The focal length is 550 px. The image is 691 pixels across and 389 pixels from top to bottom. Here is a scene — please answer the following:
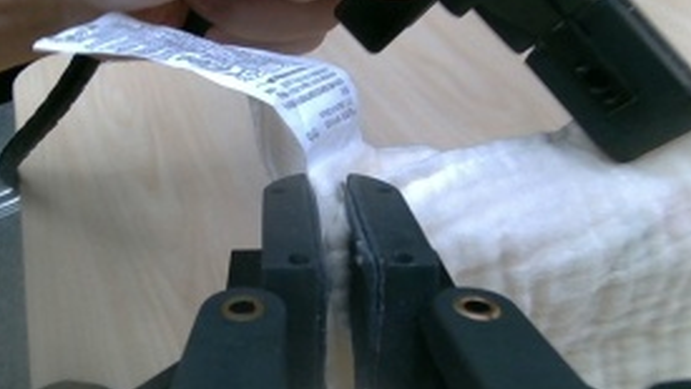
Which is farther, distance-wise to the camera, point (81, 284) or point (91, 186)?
point (91, 186)

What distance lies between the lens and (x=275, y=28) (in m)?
0.170

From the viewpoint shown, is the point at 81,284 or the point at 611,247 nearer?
the point at 611,247

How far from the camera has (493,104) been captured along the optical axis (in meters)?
0.295

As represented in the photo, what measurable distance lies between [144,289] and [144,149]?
9.6 centimetres

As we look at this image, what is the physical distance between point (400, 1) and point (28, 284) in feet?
0.685

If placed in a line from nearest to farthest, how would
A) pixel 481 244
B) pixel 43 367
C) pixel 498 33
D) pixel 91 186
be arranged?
pixel 481 244 → pixel 498 33 → pixel 43 367 → pixel 91 186

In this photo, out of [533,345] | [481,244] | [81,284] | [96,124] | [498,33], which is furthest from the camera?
[96,124]

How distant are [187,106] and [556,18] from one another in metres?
0.231

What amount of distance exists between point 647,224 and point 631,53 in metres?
0.042

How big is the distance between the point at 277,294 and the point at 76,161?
10.32 inches

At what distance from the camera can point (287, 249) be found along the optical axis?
0.268 feet

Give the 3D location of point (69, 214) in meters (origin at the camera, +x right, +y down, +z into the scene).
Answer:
(-0.143, 0.010, 0.267)

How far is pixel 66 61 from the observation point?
0.362 m

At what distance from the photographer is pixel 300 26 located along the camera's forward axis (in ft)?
0.565

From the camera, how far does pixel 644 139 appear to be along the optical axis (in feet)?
0.463

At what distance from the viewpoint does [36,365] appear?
212mm

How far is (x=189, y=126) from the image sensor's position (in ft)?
1.001

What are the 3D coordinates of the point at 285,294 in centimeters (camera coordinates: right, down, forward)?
(-0.9, 1.4, 7.7)

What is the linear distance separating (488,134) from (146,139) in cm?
18.5

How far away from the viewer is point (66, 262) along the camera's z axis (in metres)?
0.247

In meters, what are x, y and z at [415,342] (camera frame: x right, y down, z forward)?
(0.010, 0.021, 0.080)

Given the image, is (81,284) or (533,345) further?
(81,284)
